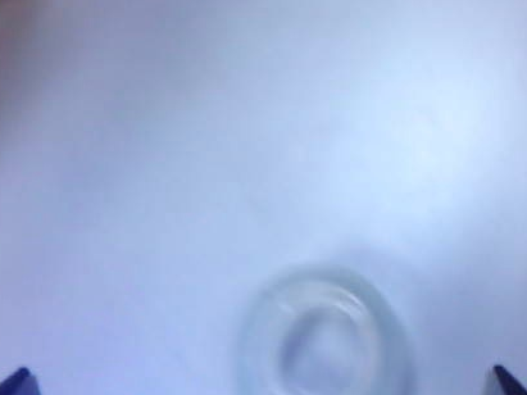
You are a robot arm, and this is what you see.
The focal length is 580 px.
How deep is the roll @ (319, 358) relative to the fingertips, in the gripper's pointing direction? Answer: 5.2 cm.
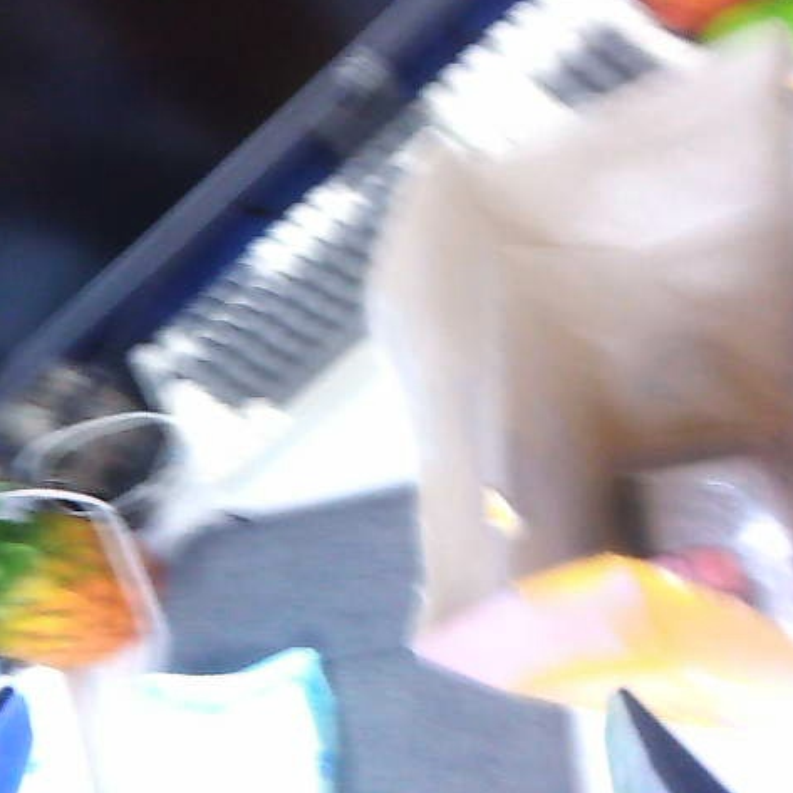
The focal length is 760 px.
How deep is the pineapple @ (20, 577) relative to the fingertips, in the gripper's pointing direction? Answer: 28.4 cm.
